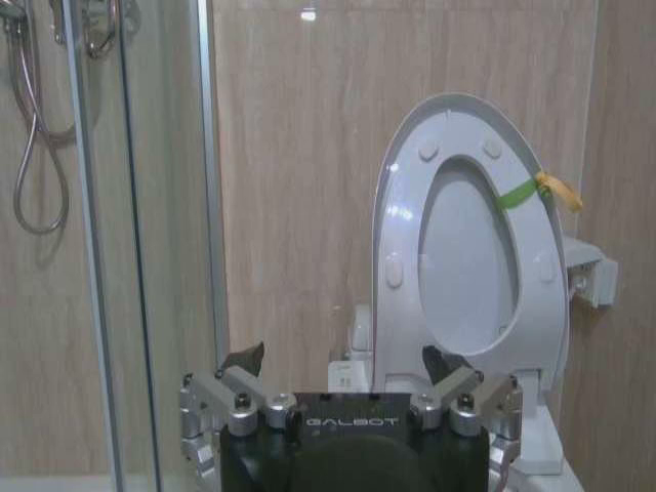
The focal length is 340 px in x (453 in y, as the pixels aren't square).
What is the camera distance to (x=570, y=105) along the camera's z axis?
0.962m

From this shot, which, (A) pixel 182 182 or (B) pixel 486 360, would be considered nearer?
(B) pixel 486 360

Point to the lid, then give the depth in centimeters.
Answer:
(465,267), 72.3 centimeters

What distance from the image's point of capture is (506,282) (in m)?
0.707

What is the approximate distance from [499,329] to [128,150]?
0.809 m

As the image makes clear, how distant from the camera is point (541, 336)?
659 millimetres

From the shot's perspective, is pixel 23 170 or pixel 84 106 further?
pixel 23 170

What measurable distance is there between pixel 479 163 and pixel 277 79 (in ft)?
1.867

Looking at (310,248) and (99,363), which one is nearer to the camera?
(99,363)

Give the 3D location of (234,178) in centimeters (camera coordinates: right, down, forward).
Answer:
(-28.5, -15.4, 98.6)

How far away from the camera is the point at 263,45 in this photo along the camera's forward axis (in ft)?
3.021

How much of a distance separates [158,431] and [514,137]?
0.846m

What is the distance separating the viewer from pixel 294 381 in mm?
1045

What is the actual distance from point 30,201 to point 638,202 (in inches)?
64.40

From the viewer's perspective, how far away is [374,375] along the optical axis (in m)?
0.690

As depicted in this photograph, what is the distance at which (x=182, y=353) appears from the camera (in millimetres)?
847

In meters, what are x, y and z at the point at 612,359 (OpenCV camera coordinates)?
(0.776, 0.230, 0.906)

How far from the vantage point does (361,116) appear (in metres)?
0.959
